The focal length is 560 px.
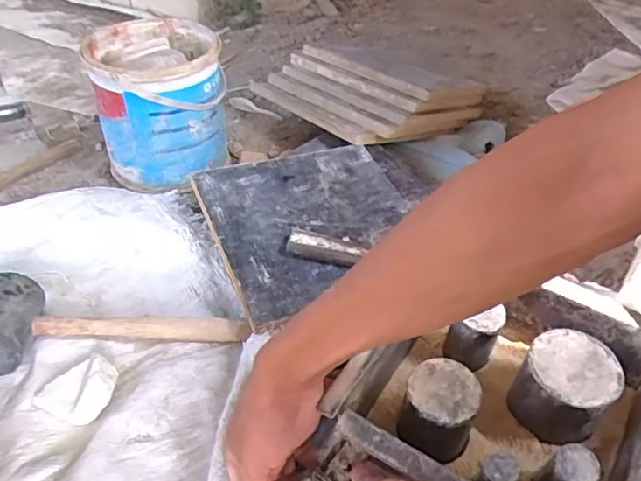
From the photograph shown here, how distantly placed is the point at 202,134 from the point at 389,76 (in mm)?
322

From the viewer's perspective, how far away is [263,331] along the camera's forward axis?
22.11 inches

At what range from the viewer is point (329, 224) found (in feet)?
2.203

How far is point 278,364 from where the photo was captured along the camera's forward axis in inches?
15.55

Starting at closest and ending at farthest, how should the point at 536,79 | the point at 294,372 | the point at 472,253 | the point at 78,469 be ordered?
the point at 472,253 < the point at 294,372 < the point at 78,469 < the point at 536,79

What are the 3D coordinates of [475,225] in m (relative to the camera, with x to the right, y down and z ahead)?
(0.086, -0.009, 0.311)

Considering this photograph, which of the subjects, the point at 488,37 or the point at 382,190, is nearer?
the point at 382,190

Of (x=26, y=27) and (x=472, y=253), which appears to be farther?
(x=26, y=27)

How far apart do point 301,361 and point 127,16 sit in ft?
3.686

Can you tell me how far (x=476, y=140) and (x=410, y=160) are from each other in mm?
138

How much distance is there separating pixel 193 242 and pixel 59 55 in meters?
0.656

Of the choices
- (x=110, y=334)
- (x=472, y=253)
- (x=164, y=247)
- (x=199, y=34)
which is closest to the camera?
(x=472, y=253)

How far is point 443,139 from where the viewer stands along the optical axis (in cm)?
89.5

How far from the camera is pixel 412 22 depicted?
139.4 centimetres

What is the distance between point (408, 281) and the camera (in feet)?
1.103

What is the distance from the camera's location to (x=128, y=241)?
0.682 m

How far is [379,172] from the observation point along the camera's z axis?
29.83 inches

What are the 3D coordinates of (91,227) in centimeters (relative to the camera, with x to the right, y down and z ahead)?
(-27.7, -1.5, 67.9)

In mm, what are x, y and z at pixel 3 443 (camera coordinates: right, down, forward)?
(-287, 184, 509)

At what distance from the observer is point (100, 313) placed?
625mm

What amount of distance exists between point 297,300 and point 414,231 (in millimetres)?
283

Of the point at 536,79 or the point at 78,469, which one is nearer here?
the point at 78,469

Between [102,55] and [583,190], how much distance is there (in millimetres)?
658
